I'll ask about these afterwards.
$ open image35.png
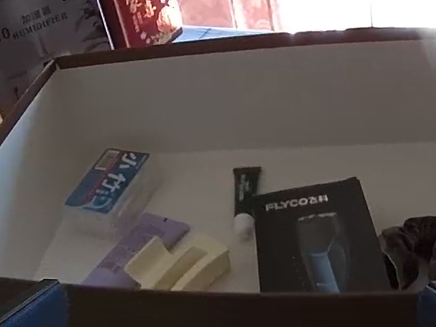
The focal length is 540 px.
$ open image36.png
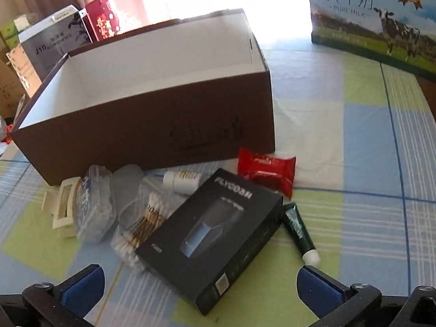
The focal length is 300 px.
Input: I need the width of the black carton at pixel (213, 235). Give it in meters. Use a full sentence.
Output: The black carton at pixel (213, 235) is approximately 0.09 m in width.
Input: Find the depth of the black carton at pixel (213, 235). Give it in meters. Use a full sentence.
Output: The depth at the black carton at pixel (213, 235) is 0.26 m.
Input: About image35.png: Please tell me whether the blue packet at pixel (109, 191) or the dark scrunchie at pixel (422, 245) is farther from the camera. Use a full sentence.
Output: Measured from the camera, the farther of the blue packet at pixel (109, 191) and the dark scrunchie at pixel (422, 245) is the blue packet.
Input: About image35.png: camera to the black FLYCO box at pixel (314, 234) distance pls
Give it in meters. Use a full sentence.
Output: Relative to the camera, the black FLYCO box at pixel (314, 234) sits at a depth of 0.35 m.
